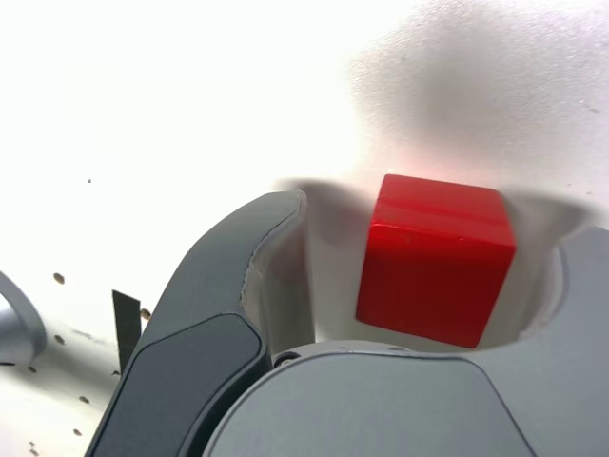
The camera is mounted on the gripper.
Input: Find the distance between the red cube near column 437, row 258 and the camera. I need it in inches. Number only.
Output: 4.2
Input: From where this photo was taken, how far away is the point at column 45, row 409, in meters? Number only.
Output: 0.343
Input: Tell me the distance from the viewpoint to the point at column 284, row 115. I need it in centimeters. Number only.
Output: 14.1
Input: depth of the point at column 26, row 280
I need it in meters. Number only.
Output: 0.250
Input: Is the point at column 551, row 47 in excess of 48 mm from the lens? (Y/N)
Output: Y
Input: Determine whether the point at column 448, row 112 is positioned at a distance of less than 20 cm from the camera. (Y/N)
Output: Y
